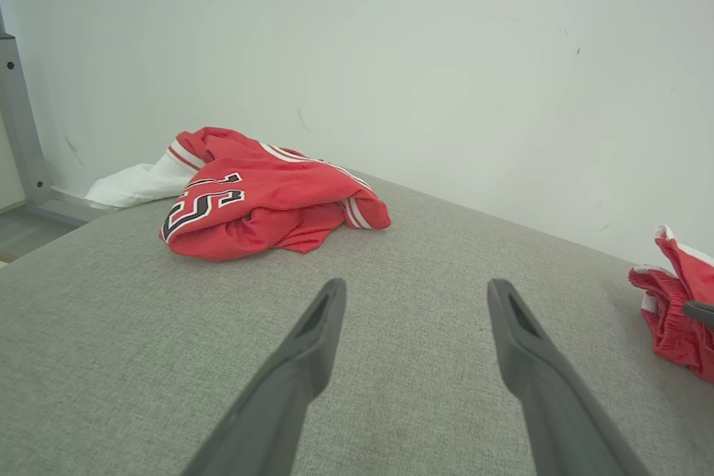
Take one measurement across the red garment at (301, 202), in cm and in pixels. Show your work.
Physical size ≈ 16.3 cm
Edge pixels: (184, 190), (387, 212)
Apparent size = sqrt((387 - 184)^2 + (212 - 190)^2) = 204 px
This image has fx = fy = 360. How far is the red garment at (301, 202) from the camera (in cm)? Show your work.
Depth = focal length * physical size / apparent size = 360 * 16.3 / 204 = 28.8 cm
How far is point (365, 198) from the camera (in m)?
0.315
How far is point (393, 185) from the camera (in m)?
0.492
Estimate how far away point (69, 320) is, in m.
0.210
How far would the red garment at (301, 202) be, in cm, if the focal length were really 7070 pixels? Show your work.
Depth = focal length * physical size / apparent size = 7070 * 16.3 / 204 = 564.9 cm
